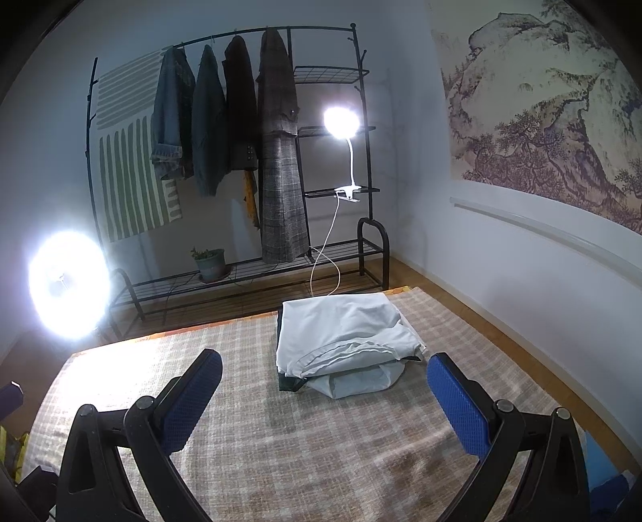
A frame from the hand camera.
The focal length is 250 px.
Q: Range to the clip lamp at pixel (341, 123), in cm?
A: 74.5 cm.
Q: Range to the wall at pixel (522, 281), in cm?
A: 72.0 cm.
Q: Range to the black clothes rack at pixel (260, 194), in cm?
A: 87.5 cm.
Q: Range to the potted plant at pixel (209, 263), in cm?
A: 101.4 cm.
Q: Range to the spot at (277, 198), in cm?
A: 81.0 cm.
